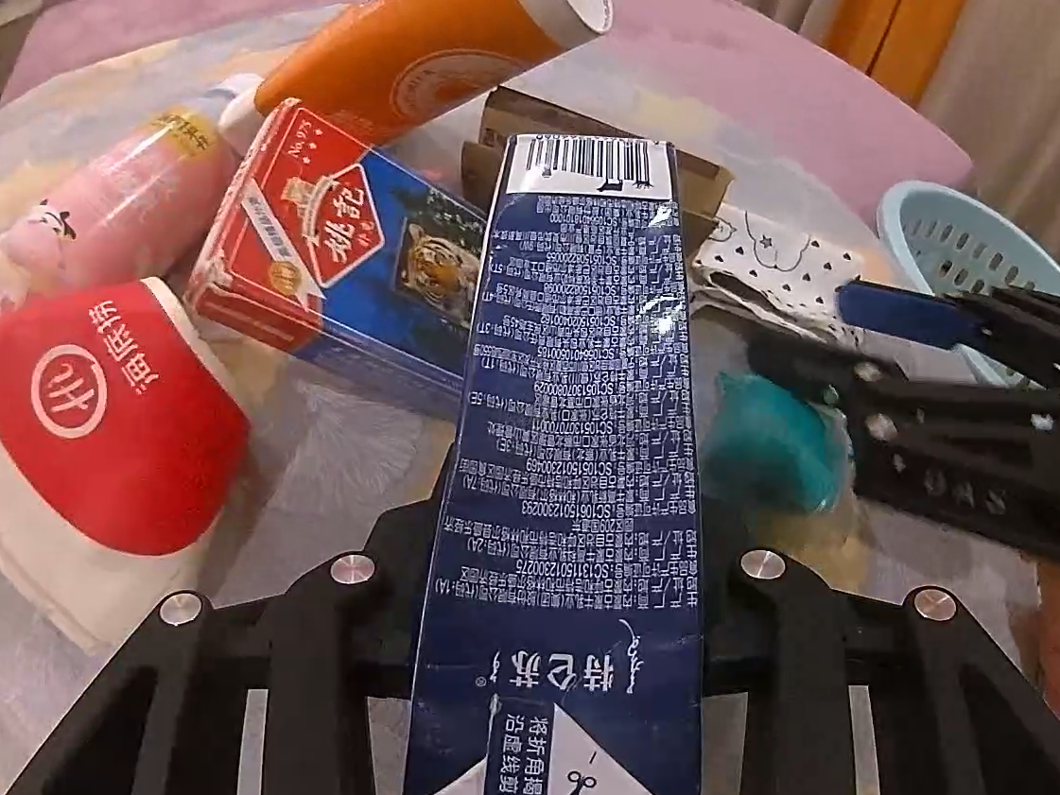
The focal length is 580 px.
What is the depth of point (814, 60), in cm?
113.4
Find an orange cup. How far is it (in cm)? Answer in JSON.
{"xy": [447, 37], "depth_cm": 13.9}
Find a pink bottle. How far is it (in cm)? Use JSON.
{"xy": [107, 198], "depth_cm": 12.9}
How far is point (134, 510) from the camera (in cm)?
9.7
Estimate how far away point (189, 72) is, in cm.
25.3
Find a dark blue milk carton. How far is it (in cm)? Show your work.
Pixel: (588, 388)
Edges: (447, 476), (699, 493)
Size in pixels = sqrt((699 - 447)^2 + (493 - 476)^2) = 253 px
Real size: about 3.8 cm
Distance from the camera = focal length * real size / size in pixels = 580 * 3.8 / 253 = 8.7 cm
